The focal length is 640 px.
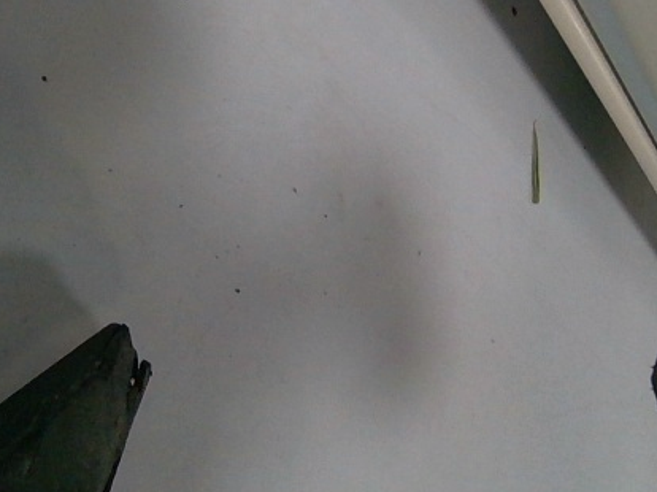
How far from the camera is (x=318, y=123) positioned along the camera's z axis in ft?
0.486

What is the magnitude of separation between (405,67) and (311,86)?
41 mm

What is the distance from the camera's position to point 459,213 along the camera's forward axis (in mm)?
194

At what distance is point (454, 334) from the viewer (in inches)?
7.40

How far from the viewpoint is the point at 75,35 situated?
4.15 inches

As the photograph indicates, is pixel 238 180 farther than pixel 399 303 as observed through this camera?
No

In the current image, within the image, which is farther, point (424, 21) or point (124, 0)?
point (424, 21)

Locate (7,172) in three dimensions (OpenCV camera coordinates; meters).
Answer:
(-0.049, -0.011, 0.097)

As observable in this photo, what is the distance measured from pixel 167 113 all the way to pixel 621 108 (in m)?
0.153

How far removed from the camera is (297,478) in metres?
0.137

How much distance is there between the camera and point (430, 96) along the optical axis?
0.610 ft

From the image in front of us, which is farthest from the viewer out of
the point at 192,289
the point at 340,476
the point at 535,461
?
the point at 535,461

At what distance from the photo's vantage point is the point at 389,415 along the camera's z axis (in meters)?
0.162

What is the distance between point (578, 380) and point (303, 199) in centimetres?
16.8

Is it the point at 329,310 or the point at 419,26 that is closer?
the point at 329,310

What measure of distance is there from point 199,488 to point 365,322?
5.7 centimetres

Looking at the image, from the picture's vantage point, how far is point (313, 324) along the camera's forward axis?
143 millimetres

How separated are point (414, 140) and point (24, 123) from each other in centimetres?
10.8

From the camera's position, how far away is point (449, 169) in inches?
7.53

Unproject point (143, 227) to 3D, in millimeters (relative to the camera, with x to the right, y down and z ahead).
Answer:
(-33, -3, 113)

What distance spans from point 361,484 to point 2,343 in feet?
0.299

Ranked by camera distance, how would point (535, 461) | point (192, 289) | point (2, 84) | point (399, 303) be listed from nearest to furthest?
point (2, 84)
point (192, 289)
point (399, 303)
point (535, 461)

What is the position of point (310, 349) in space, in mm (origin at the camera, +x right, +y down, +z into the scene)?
(-4, 23, 142)
